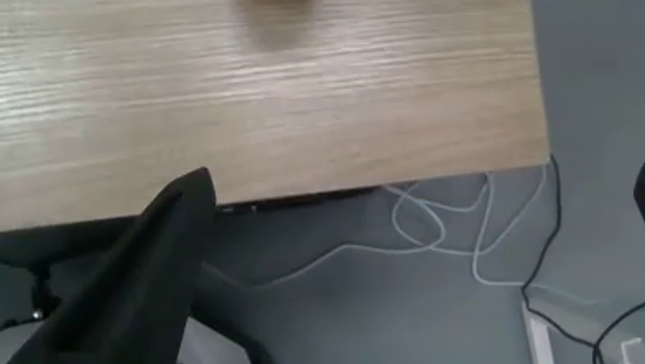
Query: Which lies at a shorter distance from the camera: the surface at column 423, row 163 or the surface at column 430, row 223?
Result: surface at column 423, row 163
Query: Give me the range from the camera to the surface at column 326, row 94. (Unit: mm)
Result: 337
Query: Could you estimate how far the surface at column 321, row 305 is from the camera (mm)?
Result: 1096
Query: Farther one, the surface at column 255, row 270 or the surface at column 272, row 7?
Result: surface at column 255, row 270
Query: What's the as-the-crow-flies distance from the surface at column 423, row 163 to the surface at column 255, row 270 (mm)?
Result: 805
Query: distance camera the surface at column 491, row 315
(Unit: mm)
Result: 1098
Query: Could you tell me how far apart the surface at column 321, row 305 and the surface at column 326, row 94 really are (mm)?
Result: 818
